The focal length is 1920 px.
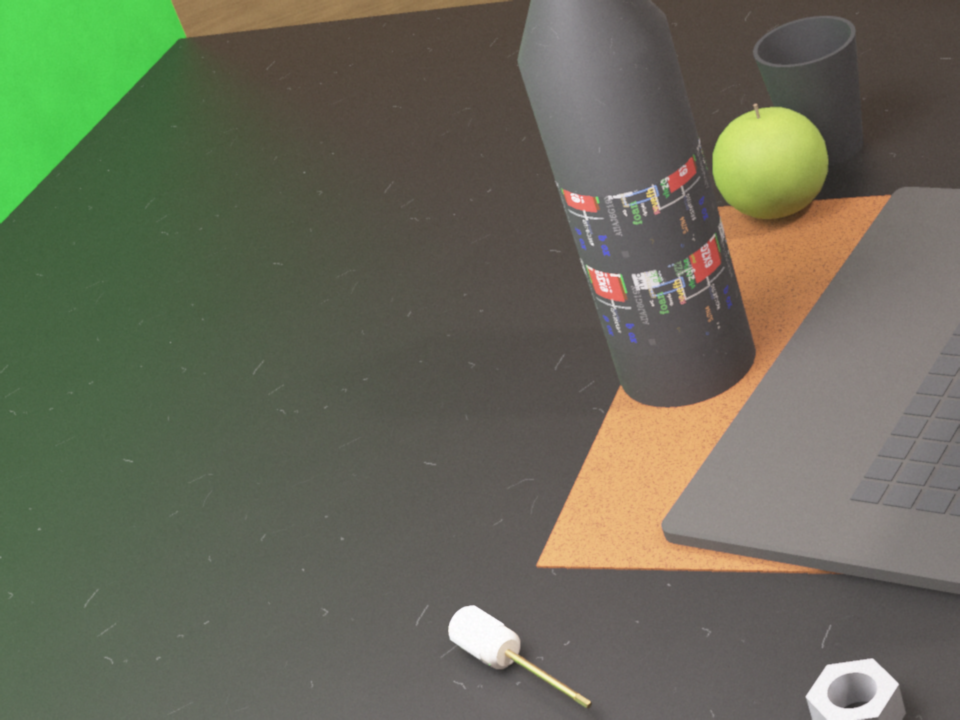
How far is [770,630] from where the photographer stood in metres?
1.004

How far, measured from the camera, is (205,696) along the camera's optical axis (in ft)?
3.598

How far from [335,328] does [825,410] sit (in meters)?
0.411

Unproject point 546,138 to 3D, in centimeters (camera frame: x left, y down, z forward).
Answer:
(-3.8, -12.8, 110.9)

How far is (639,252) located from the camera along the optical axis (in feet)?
3.682

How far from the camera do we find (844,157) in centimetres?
136.6

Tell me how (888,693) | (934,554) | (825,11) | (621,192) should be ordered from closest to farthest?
(888,693) < (934,554) < (621,192) < (825,11)

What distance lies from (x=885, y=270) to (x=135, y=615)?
0.515 m

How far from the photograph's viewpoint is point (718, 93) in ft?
4.948

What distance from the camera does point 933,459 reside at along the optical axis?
1053mm

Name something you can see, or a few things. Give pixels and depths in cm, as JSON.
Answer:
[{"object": "nut", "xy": [853, 689], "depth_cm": 94.0}, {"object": "cup", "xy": [817, 80], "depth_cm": 132.1}]

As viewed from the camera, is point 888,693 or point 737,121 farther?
point 737,121

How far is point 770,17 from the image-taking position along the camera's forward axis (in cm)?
159.0

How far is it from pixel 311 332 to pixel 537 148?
0.258 m

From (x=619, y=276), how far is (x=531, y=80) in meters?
0.132

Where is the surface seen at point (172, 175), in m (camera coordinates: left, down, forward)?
(0.270, -0.162, 1.688)

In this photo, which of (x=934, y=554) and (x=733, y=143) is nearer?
(x=934, y=554)

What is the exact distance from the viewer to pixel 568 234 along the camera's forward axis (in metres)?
1.399
